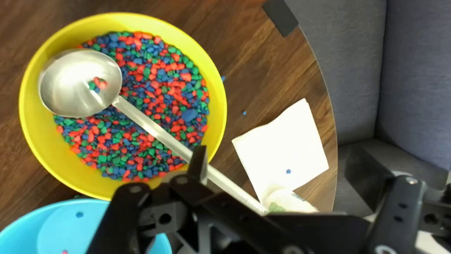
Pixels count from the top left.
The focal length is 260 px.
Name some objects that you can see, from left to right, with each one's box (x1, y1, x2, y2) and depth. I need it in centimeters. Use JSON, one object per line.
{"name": "blue bowl", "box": [0, 199, 172, 254], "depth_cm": 30.3}
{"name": "yellow bowl", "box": [19, 13, 227, 200], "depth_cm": 22.4}
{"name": "metal ladle", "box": [38, 49, 266, 214], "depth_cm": 23.0}
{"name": "white paper napkin", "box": [232, 99, 328, 204], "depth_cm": 37.5}
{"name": "gray sofa", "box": [285, 0, 451, 216], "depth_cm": 120.6}

